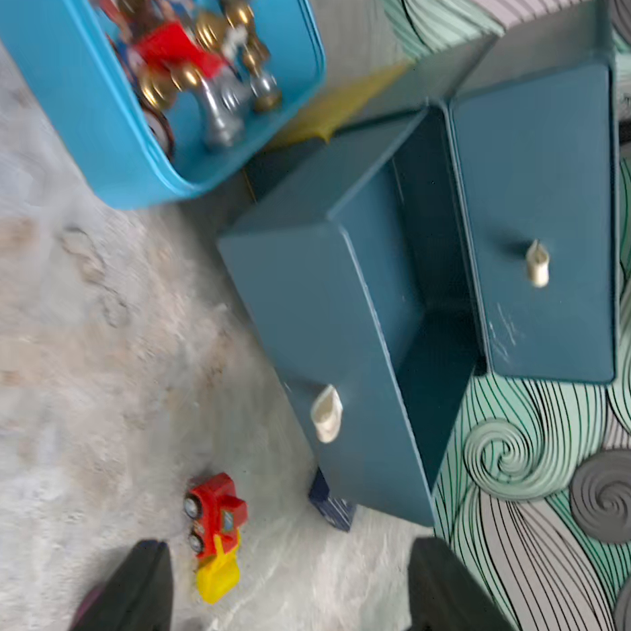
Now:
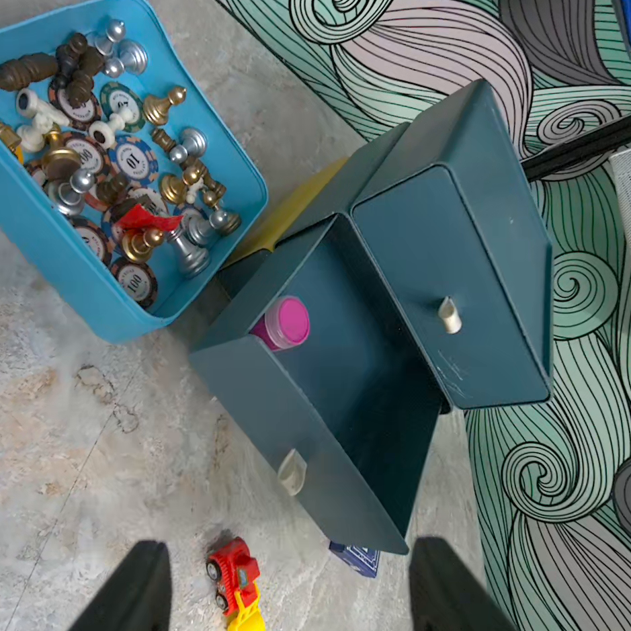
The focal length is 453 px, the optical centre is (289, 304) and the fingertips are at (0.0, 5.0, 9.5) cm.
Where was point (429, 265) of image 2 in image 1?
[525, 198]
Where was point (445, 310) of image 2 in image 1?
[535, 255]
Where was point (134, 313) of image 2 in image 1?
[156, 167]
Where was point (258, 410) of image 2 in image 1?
[305, 326]
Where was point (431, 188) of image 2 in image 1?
[576, 91]
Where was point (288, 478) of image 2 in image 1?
[324, 420]
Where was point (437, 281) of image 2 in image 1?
[528, 219]
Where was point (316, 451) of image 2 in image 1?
[360, 393]
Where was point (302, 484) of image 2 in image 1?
[338, 429]
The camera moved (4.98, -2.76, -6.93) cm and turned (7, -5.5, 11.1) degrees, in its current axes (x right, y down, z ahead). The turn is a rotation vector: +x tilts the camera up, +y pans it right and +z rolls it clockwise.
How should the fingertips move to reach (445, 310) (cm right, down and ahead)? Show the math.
Match in image 1: (535, 255)
Lens distortion: small
Corrected for the turn = (535, 255) rotated by (-7, 5.5, -11.1) degrees = (581, 256)
Shift in x = 581 - 445 = 136 px
Pixels from centre = 581 - 289 = 292 px
Depth = (focal length * move right - pixels from centre * move ahead) / shift = (453 * 4.98 - 292 * (-6.93)) / 136 = (2255.94 - (-2023.56)) / 136 = 4279.5 / 136 = 31.5 cm
Right of the camera = (x - centre x) * depth / focal length = (445 - 289) * 31.5 / 453 = 10.8 cm
Down from the camera = (y - centre y) * depth / focal length = (310 - 304) * 31.5 / 453 = 0.4 cm
From the fingertips = (right, down, depth) - fingertips = (10.8, 0.4, 31.5) - (0.0, 5.0, 9.5) = (10.8, -4.6, 22.0) cm
Between the fingers? no
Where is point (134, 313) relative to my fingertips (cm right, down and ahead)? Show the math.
Match in image 1: (156, 167)
Lens distortion: small, but non-square pixels can throw off triangulation
Depth by eye ≈ 28.7 cm
Right of the camera = (x - centre x) * depth / focal length = (134 - 289) * 28.7 / 453 = -9.8 cm
Down from the camera = (y - centre y) * depth / focal length = (313 - 304) * 28.7 / 453 = 0.6 cm
From the fingertips = (right, down, depth) - fingertips = (-9.8, 0.6, 28.7) - (0.0, 5.0, 9.5) = (-9.8, -4.4, 19.2) cm
Between the fingers? no
